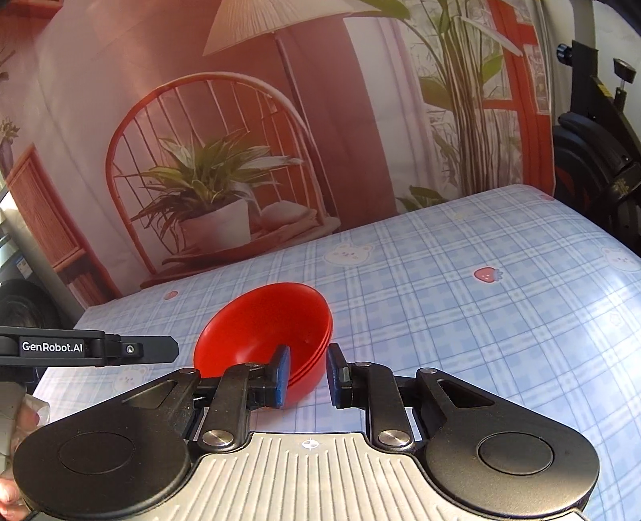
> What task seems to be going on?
Gripping or handling red bowls
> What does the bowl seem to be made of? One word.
Plastic
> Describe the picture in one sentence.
A black two-jawed gripper is at a red bowl on a blue and white plaid tablecloth, with a backdrop showing a chair, potted plant and lamp behind it.
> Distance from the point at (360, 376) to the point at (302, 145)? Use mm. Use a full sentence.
distance from the point at (302, 145) to the point at (360, 376) is roughly 464 mm
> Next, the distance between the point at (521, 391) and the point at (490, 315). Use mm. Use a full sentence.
Between the point at (521, 391) and the point at (490, 315), the distance is 82 mm.
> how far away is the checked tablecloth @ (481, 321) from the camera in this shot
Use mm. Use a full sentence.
The image puts the checked tablecloth @ (481, 321) at a depth of 230 mm.
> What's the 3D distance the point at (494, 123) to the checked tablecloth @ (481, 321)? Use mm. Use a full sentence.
In the real scene, the point at (494, 123) and the checked tablecloth @ (481, 321) are separated by 426 mm, point to point.
